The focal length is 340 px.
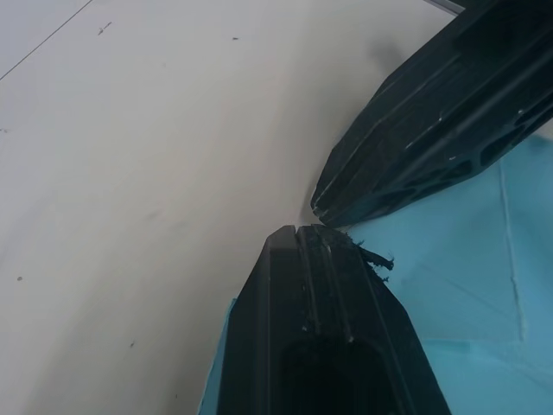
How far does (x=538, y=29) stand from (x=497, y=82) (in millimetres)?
13

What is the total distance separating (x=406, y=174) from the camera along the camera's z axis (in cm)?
8.2

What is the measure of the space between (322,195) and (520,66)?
5.4 centimetres

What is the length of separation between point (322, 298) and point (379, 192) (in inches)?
1.48

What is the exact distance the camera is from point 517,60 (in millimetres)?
73

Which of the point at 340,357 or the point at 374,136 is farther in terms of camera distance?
the point at 374,136

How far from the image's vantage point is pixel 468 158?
8.3 cm

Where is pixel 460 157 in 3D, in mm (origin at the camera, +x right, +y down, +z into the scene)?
(44, -12, 80)

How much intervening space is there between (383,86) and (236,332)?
75mm

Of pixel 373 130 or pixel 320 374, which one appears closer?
pixel 320 374

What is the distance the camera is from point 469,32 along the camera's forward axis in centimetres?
8.0

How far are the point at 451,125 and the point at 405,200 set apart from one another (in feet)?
0.081

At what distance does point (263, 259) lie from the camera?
0.072 meters

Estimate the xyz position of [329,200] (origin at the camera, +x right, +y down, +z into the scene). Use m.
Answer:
(0.015, -0.002, 0.096)

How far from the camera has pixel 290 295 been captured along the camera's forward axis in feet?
0.200

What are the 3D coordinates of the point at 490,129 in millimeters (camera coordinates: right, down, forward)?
(49, -18, 77)

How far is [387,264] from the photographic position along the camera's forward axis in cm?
9.3

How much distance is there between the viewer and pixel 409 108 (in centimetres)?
8.2

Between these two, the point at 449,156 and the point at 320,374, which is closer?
the point at 320,374

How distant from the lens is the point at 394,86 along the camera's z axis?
8.8cm
